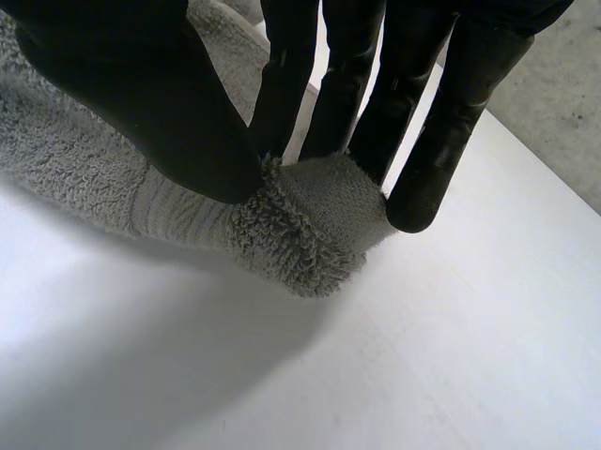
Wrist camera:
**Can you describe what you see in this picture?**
A black hand with several fingers is pinching the corner of a grey towel over a white surface, with a grey floor visible at the edges.

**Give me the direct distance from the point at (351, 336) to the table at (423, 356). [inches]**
1.9

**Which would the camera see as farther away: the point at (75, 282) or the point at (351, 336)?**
point at (351, 336)

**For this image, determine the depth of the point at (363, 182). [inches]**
4.9

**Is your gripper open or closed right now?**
Closed on something

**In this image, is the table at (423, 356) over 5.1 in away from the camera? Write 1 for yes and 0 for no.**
1

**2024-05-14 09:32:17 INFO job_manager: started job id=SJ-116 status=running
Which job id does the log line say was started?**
The log line says job SJ-116 was started.

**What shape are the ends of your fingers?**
Rounded

